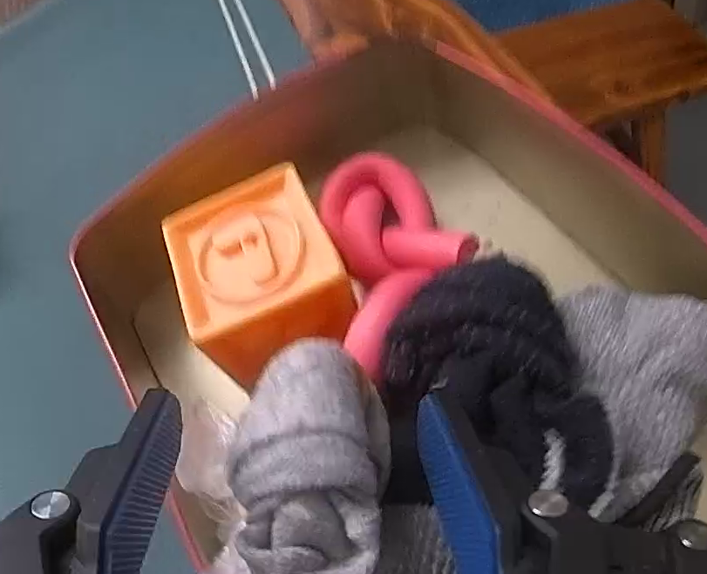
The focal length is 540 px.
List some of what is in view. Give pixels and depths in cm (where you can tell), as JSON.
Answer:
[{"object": "wooden bench", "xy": [613, 60], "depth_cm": 66.6}, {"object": "dark sock", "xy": [492, 329], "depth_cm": 13.7}, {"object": "pink tin", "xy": [100, 296]}, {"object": "orange block", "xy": [256, 268], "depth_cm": 17.4}, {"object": "pink knotted tube", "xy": [384, 221]}]

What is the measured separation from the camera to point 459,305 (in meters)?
0.142

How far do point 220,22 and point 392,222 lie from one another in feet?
0.810

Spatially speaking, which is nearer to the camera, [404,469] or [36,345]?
[404,469]

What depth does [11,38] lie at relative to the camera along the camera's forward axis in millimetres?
476

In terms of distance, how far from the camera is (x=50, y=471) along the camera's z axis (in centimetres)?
21.5

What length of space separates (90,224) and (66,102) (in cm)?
24.0

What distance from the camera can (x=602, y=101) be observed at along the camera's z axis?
0.636 m

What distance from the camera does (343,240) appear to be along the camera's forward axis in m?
0.205

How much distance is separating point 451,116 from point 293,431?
0.184 m

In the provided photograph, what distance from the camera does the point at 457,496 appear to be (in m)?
0.090

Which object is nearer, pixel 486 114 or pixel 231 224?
pixel 231 224

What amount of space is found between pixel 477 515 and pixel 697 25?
1647 millimetres

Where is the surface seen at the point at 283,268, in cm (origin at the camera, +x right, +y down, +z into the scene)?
(-2.3, -0.6, 17.3)

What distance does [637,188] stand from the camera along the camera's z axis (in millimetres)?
161

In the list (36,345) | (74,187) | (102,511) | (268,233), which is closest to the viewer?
(102,511)

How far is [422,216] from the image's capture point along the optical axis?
0.214m

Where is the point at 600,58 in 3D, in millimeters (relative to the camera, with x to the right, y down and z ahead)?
(368, -324, 670)
